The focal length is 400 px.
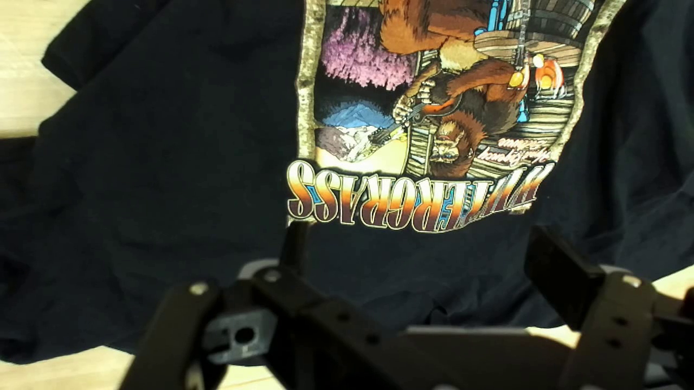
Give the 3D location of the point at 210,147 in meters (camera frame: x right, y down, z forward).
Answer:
(-0.098, -0.034, 0.286)

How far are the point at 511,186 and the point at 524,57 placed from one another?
11.7cm

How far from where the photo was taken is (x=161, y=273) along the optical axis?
0.312 metres

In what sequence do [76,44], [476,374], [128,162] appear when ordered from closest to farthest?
[476,374] → [76,44] → [128,162]

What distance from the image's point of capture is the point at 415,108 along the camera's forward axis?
1.019ft

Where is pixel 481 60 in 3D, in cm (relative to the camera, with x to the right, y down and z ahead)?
(10.1, -10.1, 30.0)

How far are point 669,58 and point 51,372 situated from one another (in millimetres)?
620

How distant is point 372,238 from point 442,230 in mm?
71

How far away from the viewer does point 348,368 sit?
80mm

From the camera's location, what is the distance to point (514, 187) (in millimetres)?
368

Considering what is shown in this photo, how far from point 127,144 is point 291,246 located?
0.663 ft

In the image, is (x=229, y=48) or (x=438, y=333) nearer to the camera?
(x=438, y=333)

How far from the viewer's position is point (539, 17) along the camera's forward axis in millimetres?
290

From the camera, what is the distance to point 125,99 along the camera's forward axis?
26.3 centimetres

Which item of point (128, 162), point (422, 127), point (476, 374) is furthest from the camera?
point (422, 127)

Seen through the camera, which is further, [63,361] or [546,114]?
[63,361]

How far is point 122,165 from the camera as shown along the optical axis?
278 millimetres

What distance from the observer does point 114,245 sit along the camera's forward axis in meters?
0.290

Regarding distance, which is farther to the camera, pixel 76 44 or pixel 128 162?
pixel 128 162

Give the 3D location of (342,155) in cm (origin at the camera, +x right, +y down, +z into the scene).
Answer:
(-0.4, -3.1, 31.1)

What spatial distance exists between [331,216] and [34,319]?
24.5 cm

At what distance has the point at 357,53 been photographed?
0.283 m

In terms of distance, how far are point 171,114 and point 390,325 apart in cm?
31.2
